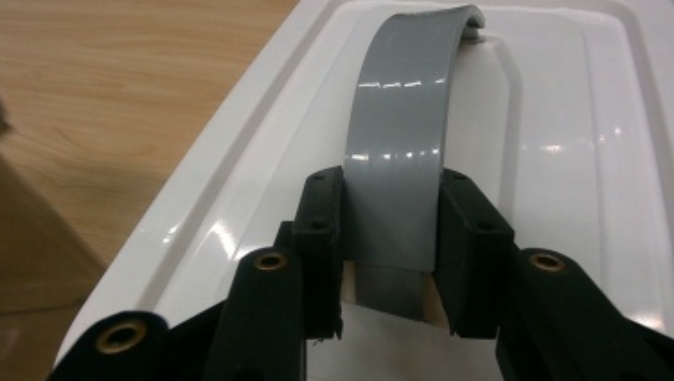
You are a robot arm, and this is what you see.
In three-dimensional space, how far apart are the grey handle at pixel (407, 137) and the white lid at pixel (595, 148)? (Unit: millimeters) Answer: 79
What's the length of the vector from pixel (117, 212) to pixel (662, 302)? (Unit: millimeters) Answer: 273
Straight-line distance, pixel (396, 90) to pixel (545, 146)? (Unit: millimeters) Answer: 70
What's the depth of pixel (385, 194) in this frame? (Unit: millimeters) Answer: 90
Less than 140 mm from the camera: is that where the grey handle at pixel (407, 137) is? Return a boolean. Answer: true
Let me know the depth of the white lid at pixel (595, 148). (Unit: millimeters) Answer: 128
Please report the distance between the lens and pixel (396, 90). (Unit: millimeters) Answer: 96
